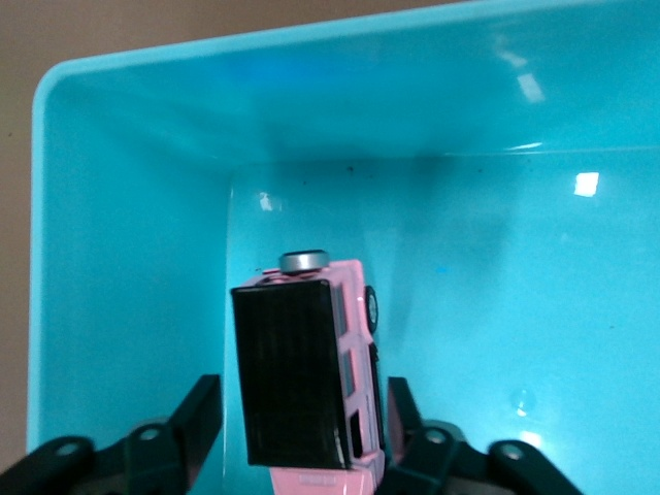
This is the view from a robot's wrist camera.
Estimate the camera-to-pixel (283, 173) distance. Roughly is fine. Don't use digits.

Eight inches.

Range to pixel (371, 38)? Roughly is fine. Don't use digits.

Four inches.

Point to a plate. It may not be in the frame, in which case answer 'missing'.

missing

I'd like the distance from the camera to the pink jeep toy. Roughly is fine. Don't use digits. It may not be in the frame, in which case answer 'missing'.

Six inches.

